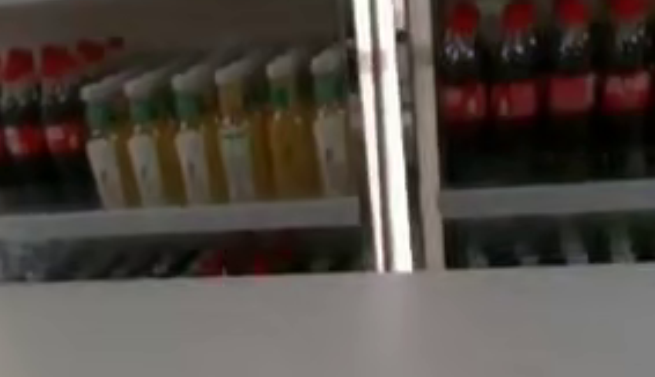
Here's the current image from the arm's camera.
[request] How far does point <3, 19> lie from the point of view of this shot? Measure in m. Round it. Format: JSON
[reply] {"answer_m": 1.55}
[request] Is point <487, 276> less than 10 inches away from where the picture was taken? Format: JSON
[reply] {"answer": false}
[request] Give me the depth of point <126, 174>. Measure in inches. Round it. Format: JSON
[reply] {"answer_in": 48}
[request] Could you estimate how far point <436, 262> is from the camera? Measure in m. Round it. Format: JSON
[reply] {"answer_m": 1.07}
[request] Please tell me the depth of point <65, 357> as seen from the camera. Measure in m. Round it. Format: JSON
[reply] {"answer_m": 0.51}
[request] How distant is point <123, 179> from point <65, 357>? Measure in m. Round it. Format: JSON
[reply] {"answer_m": 0.73}
